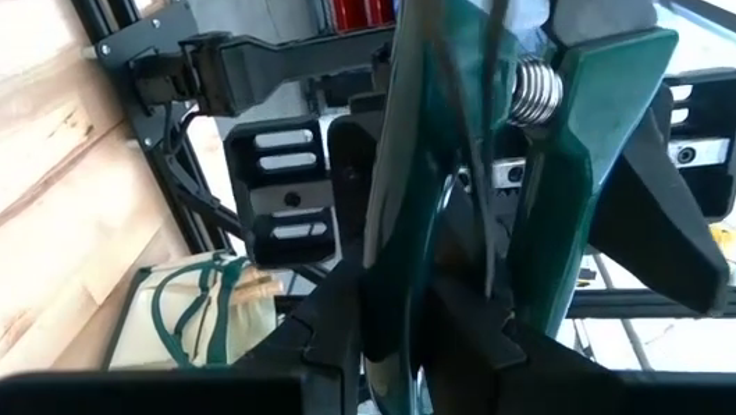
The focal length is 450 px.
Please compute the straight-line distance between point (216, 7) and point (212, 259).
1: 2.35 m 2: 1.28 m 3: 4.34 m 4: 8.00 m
1
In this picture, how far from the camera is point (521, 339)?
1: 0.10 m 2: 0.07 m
2
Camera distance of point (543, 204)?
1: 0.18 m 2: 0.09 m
2
